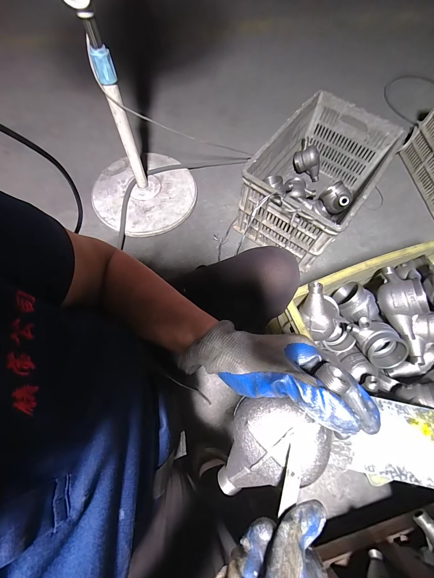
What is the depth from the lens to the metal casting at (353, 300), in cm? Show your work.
Opposite edges: (348, 282), (368, 321)
Real span parallel to the image plane ~ 10.4 cm
Apparent span = sqrt((368 - 348)**2 + (321 - 282)**2) = 44 px
Focal length ~ 260 px
Distance = focal length * real span / apparent span = 260 * 10.4 / 44 = 61.5 cm
